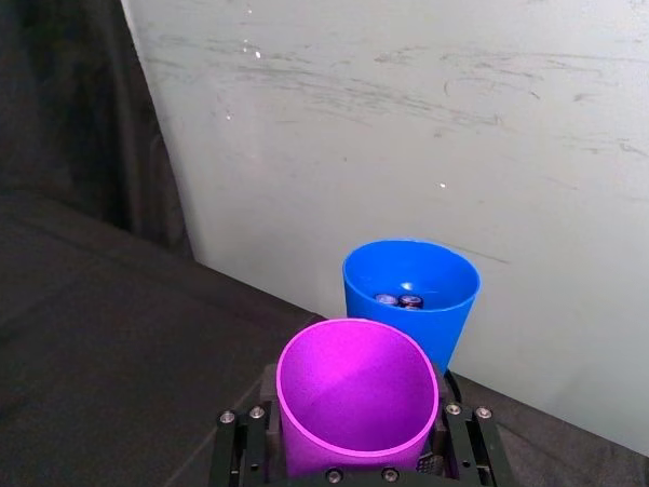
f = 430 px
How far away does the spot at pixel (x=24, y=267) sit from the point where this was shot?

506 mm.

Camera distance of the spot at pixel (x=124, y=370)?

374 mm.

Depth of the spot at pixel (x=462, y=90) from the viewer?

510 mm.

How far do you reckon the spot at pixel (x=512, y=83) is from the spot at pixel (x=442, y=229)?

218 mm.

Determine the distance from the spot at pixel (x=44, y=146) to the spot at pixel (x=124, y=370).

489 mm.

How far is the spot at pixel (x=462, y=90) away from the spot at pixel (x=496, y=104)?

43 mm.

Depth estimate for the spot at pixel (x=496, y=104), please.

496 mm.

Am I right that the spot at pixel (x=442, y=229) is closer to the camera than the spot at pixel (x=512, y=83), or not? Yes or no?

No.

